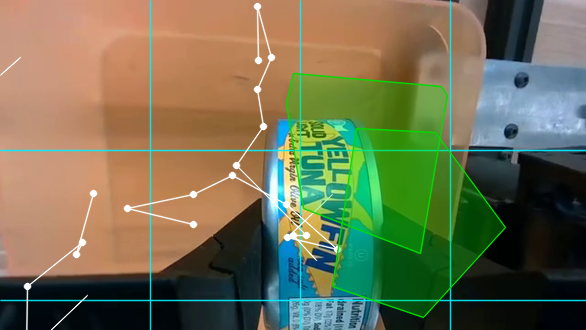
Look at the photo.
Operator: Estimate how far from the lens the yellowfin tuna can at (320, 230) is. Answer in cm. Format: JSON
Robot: {"result_cm": 8.2}
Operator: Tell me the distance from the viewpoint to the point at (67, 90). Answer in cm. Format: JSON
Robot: {"result_cm": 16.0}
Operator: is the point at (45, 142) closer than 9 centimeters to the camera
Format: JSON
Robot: {"result": false}
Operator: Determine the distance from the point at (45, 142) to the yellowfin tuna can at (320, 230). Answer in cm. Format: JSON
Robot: {"result_cm": 16.9}
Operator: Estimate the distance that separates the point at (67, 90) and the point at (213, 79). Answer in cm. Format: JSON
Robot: {"result_cm": 7.8}
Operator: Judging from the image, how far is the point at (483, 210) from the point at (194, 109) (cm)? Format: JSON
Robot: {"result_cm": 15.2}
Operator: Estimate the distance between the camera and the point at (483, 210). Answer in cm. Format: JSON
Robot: {"result_cm": 12.2}
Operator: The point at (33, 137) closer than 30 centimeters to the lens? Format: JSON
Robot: {"result": true}
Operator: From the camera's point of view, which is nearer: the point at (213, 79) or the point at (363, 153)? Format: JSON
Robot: {"result": "point at (363, 153)"}
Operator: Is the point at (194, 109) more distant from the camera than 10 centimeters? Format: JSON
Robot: {"result": true}
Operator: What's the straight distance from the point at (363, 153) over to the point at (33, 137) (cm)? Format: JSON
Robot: {"result_cm": 17.9}
